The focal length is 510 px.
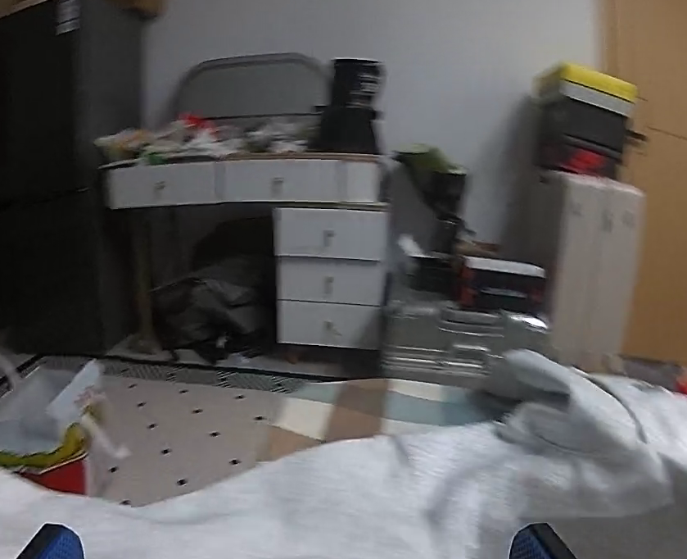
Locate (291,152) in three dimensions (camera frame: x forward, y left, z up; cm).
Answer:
(152.5, 15.3, 39.7)

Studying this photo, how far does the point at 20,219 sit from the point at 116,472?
1126mm

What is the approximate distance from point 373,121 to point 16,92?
127.1 centimetres

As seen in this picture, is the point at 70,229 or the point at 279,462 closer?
the point at 279,462

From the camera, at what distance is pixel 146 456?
3.616 feet

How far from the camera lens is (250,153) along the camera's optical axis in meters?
1.526

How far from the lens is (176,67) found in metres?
1.875

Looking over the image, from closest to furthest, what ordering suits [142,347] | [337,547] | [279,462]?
[337,547]
[279,462]
[142,347]

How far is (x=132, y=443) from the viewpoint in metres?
1.151

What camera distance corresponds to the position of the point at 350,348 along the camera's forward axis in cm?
169.0

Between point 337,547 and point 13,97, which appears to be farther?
point 13,97

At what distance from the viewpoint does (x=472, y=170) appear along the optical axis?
6.084 ft

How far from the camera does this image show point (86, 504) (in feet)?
0.936

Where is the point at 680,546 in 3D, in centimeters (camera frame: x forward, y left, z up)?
(30.9, -29.2, -19.9)

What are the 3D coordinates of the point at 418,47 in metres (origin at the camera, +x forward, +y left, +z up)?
(1.770, -0.293, 0.891)

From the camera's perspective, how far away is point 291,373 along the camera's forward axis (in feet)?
5.253

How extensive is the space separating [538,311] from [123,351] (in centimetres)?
141.2

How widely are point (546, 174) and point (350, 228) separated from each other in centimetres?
68.4

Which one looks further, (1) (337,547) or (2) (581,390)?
(2) (581,390)

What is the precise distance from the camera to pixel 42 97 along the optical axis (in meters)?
1.476

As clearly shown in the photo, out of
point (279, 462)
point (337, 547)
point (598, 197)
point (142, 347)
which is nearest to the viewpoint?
point (337, 547)

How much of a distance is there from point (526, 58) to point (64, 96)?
1.654 m

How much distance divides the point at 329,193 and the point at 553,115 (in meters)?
0.810
